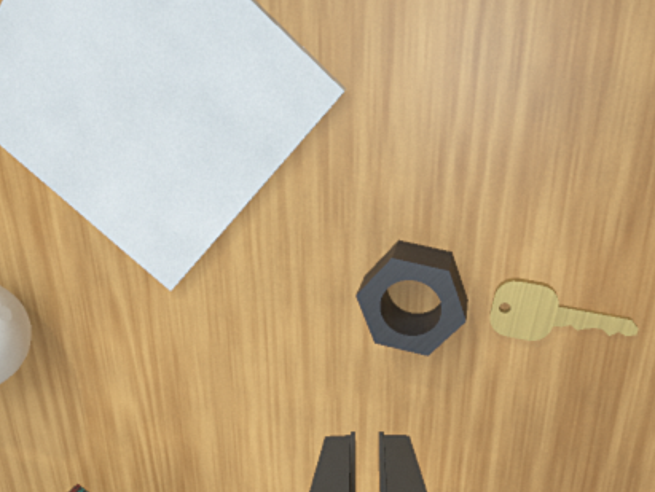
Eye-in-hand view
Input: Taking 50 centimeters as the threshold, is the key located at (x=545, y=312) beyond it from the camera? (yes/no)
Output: No.
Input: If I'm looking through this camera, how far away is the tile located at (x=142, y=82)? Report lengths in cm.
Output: Roughly 22.1 centimeters.
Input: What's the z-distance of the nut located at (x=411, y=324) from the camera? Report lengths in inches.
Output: Roughly 8.9 inches.
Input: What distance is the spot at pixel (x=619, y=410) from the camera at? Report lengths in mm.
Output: Roughly 228 millimeters.
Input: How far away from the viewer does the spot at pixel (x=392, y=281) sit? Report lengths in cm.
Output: Roughly 21.2 centimeters.
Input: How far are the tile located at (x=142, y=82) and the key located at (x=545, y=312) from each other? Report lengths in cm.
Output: Roughly 15.3 centimeters.
